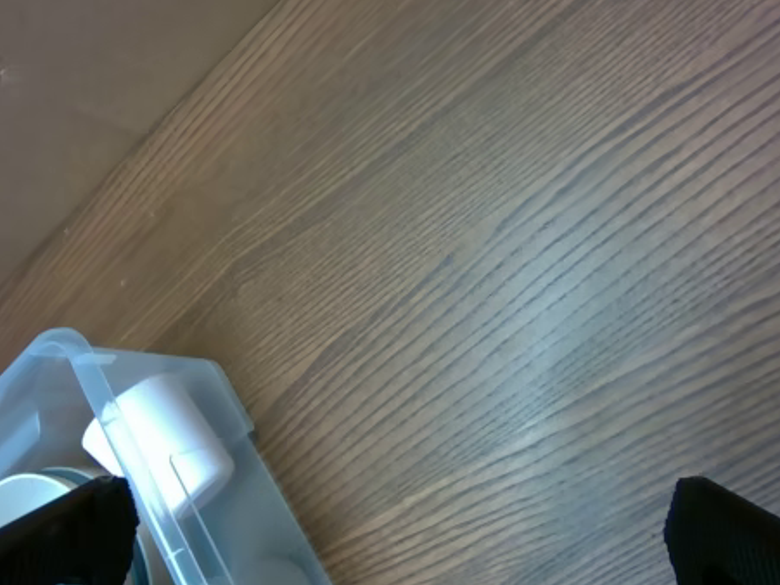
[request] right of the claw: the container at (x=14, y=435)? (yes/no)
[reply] no
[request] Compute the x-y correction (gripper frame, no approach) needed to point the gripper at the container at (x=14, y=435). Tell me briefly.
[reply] Go 10.4 inches left and 6.8 inches down.
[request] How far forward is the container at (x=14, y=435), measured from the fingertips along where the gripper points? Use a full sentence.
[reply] Only counting the approach direction, the container at (x=14, y=435) is forward of the fingertip plane by 9.4 inches.
